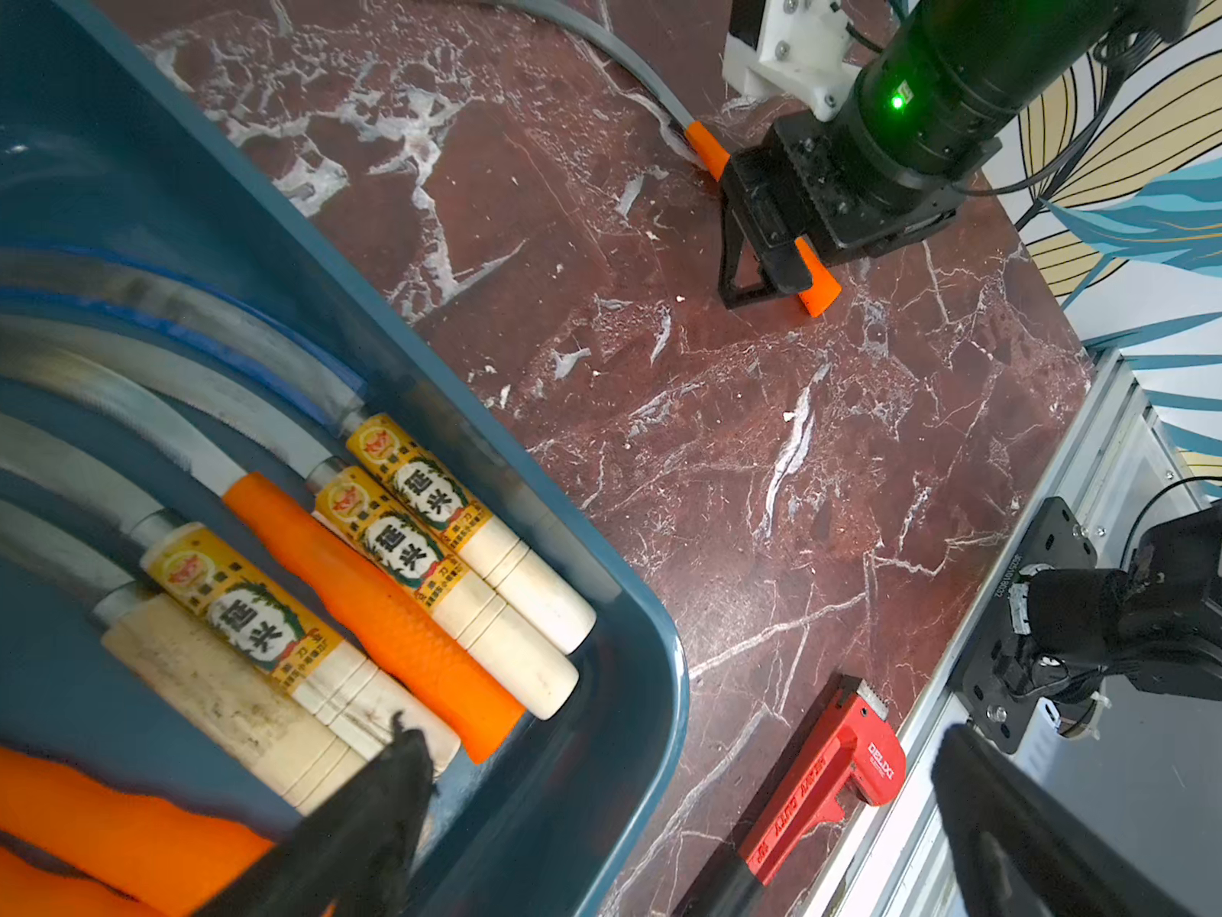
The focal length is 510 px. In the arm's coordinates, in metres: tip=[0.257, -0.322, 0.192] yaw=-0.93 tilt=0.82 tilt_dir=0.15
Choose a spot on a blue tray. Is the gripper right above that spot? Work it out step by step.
Blue tray: pixel (92, 160)
Spot straight below the gripper: (533, 656)
Error right in the picture ≈ -0.177 m
Error up in the picture ≈ 0.181 m
Picture right, in the arm's axes = (cos(yaw), sin(yaw)) = (cos(-0.93), sin(-0.93)) = (0.598, -0.802)
Picture up, in the arm's axes = (-sin(yaw), cos(yaw)) = (0.802, 0.598)
Move = error right × picture right + error up × picture up = -0.177 × (0.598, -0.802) + 0.181 × (0.802, 0.598) = (0.039, 0.250) m
Goal = tip + move = (0.257, -0.322) + (0.039, 0.250) = (0.296, -0.072) m
Length of the move = √(0.039² + 0.250²) = 0.253 m
Lined up (within 0.02 m)? 0.253 ≥ 0.02, so no
